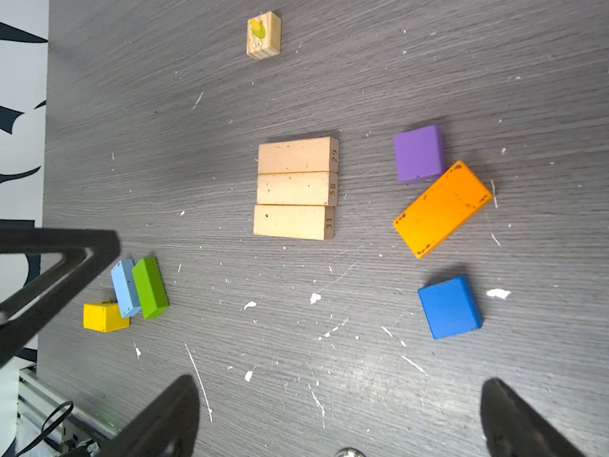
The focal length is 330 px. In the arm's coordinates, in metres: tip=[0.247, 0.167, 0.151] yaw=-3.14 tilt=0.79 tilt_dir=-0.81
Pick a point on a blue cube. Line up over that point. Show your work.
Blue cube: at (451, 308)
Going straight down, the gripper lands at: (452, 311)
Offset right in the image ≈ -0.001 m
Offset up in the image ≈ 0.001 m
Image right, in the arm's axes = (cos(yaw), sin(yaw)) = (cos(-3.14), sin(-3.14)) = (-1.000, -0.002)
Image up, in the arm's axes = (-sin(yaw), cos(yaw)) = (0.002, -1.000)
Move = offset right × image right + offset up × image up = -0.001 × (-1.000, -0.002) + 0.001 × (0.002, -1.000) = (0.001, -0.001) m
Goal = tip + move = (0.247, 0.167) + (0.001, -0.001) = (0.248, 0.166) m
Length of the move = √(0.001² + (-0.001)²) = 0.001 m
Lined up before the move (within 0.02 m)? 0.001 < 0.02, so yes
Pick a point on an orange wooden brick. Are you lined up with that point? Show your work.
Orange wooden brick: at (457, 195)
Going straight down, the gripper lands at: (452, 311)
Offset right in the image ≈ 0.004 m
Offset up in the image ≈ 0.065 m
Image right, in the arm's axes = (cos(yaw), sin(yaw)) = (cos(-3.14), sin(-3.14)) = (-1.000, -0.002)
Image up, in the arm's axes = (-sin(yaw), cos(yaw)) = (0.002, -1.000)
Move = offset right × image right + offset up × image up = 0.004 × (-1.000, -0.002) + 0.065 × (0.002, -1.000) = (-0.004, -0.065) m
Goal = tip + move = (0.247, 0.167) + (-0.004, -0.065) = (0.243, 0.102) m
Length of the move = √((-0.004)² + (-0.065)²) = 0.065 m
Lined up (within 0.02 m)? 0.065 ≥ 0.02, so no
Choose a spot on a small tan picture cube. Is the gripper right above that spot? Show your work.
Small tan picture cube: at (263, 27)
Going straight down, the gripper lands at: (452, 311)
Offset right in the image ≈ -0.157 m
Offset up in the image ≈ 0.216 m
Image right, in the arm's axes = (cos(yaw), sin(yaw)) = (cos(-3.14), sin(-3.14)) = (-1.000, -0.002)
Image up, in the arm's axes = (-sin(yaw), cos(yaw)) = (0.002, -1.000)
Move = offset right × image right + offset up × image up = -0.157 × (-1.000, -0.002) + 0.216 × (0.002, -1.000) = (0.157, -0.216) m
Goal = tip + move = (0.247, 0.167) + (0.157, -0.216) = (0.404, -0.049) m
Length of the move = √(0.157² + (-0.216)²) = 0.267 m
Lined up (within 0.02 m)? 0.267 ≥ 0.02, so no
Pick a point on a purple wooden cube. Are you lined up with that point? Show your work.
Purple wooden cube: at (418, 145)
Going straight down, the gripper lands at: (452, 311)
Offset right in the image ≈ -0.019 m
Offset up in the image ≈ 0.098 m
Image right, in the arm's axes = (cos(yaw), sin(yaw)) = (cos(-3.14), sin(-3.14)) = (-1.000, -0.002)
Image up, in the arm's axes = (-sin(yaw), cos(yaw)) = (0.002, -1.000)
Move = offset right × image right + offset up × image up = -0.019 × (-1.000, -0.002) + 0.098 × (0.002, -1.000) = (0.019, -0.098) m
Goal = tip + move = (0.247, 0.167) + (0.019, -0.098) = (0.266, 0.069) m
Length of the move = √(0.019² + (-0.098)²) = 0.100 m
Lined up (within 0.02 m)? 0.100 ≥ 0.02, so no
